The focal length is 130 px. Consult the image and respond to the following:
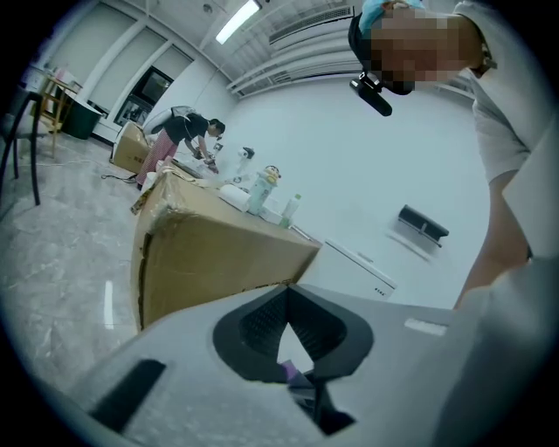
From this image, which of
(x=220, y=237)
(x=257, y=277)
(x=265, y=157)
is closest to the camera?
(x=220, y=237)

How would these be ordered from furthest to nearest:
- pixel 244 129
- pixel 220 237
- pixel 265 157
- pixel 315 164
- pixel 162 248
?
pixel 244 129, pixel 265 157, pixel 315 164, pixel 220 237, pixel 162 248

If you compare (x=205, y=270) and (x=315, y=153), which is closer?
(x=205, y=270)

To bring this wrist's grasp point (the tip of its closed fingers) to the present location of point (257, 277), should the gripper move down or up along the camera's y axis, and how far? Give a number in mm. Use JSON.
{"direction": "down", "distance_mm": 117}

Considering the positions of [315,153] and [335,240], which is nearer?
[335,240]

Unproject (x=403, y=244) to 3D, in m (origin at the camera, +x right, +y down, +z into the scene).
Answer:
(0.680, 0.126, 0.585)

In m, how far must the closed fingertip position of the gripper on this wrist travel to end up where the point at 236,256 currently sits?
0.20

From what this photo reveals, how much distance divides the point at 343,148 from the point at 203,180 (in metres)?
1.02

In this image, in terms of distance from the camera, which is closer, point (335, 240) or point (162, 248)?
point (162, 248)

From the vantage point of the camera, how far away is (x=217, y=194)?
0.43m

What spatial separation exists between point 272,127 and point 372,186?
4.779 feet

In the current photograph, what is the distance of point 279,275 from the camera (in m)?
0.49

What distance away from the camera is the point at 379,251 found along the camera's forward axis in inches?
25.68

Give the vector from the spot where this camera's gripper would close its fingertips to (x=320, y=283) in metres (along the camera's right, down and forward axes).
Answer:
(0.159, 0.228, 0.448)

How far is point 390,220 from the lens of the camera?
0.65m

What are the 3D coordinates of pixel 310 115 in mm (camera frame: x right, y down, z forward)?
(300, -1179, 1211)

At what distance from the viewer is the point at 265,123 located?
1631mm

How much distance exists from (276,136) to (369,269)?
159.1cm

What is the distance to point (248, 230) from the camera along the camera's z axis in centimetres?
26.3

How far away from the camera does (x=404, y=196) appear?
24.65 inches

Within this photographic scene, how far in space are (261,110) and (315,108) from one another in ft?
3.85

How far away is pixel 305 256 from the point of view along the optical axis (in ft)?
1.91

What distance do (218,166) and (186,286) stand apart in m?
2.32

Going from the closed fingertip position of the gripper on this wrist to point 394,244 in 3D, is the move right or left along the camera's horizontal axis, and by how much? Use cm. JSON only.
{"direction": "right", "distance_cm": 62.3}

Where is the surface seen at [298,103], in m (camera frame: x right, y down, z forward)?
(0.196, -1.569, 1.388)

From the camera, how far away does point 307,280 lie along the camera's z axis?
0.59 m

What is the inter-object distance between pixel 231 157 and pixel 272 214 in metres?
1.76
